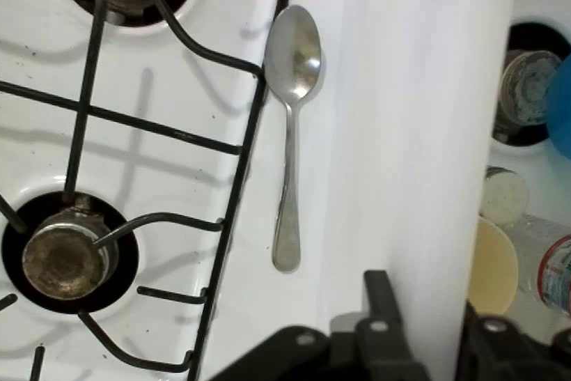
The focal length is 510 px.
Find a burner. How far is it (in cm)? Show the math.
Location: (72, 277)
Edges: (3, 252), (137, 252)
Apparent size = 137 - 3 = 134 px
Real size ≈ 10.1 cm
Distance = focal length * real size / apparent size = 510 * 10.1 / 134 = 38.4 cm
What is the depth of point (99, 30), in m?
0.332
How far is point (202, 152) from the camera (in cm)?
40.5
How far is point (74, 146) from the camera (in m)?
0.345
